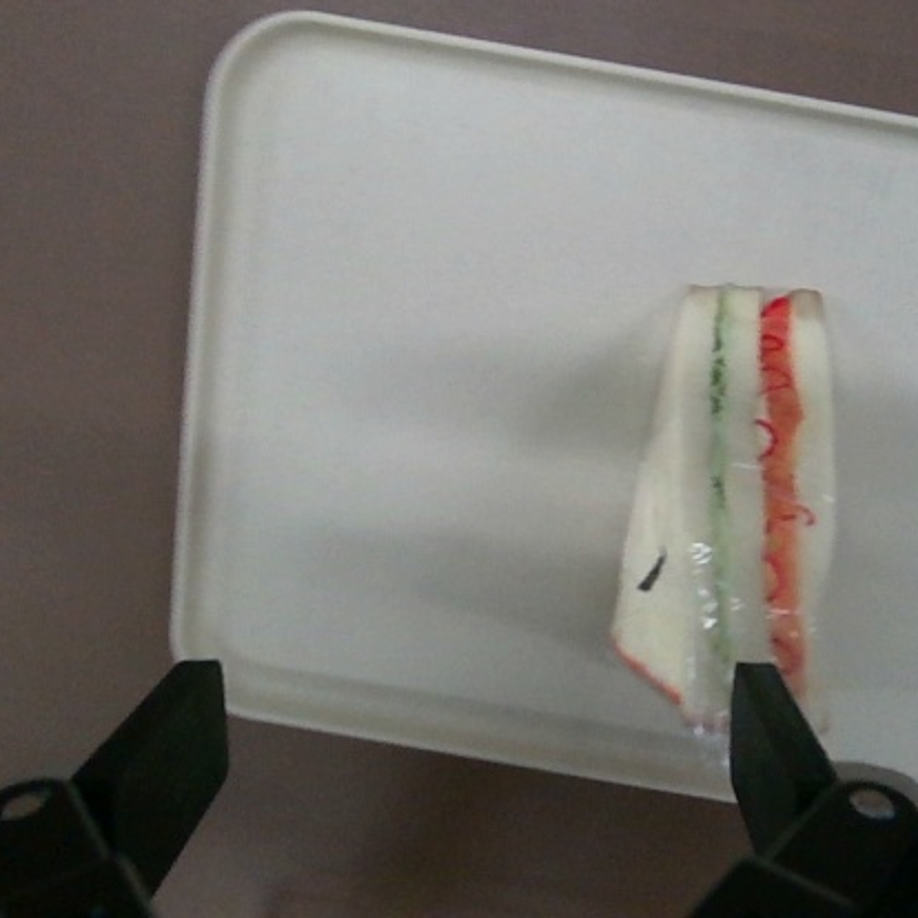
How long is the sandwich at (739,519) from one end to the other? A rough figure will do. 6 inches
